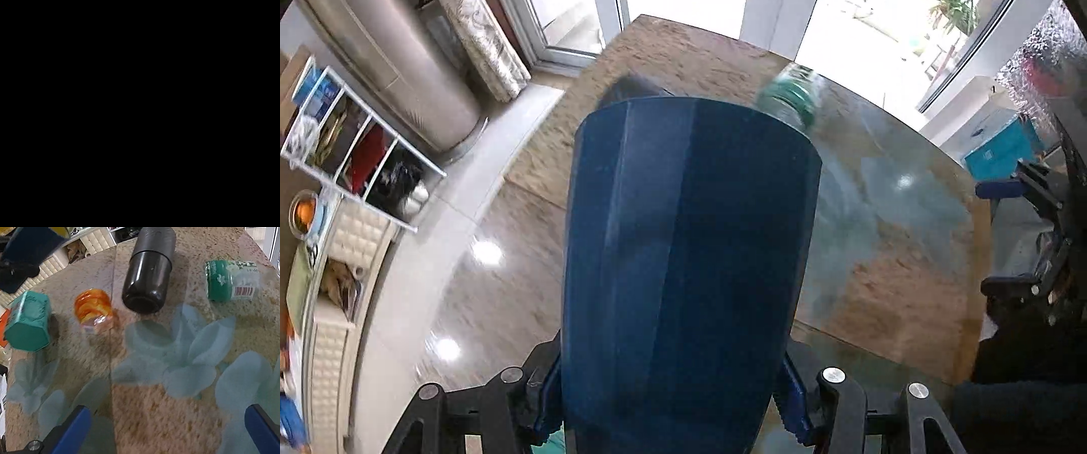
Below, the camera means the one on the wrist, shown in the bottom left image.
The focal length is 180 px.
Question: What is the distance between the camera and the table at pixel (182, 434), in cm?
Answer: 20.6 cm

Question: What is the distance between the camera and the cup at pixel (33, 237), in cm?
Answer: 16.2 cm

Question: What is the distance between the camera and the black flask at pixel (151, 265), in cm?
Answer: 26.5 cm

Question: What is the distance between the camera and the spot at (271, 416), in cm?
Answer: 17.3 cm

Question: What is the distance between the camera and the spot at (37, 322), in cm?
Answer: 31.4 cm

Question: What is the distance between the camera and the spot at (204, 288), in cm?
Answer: 29.2 cm

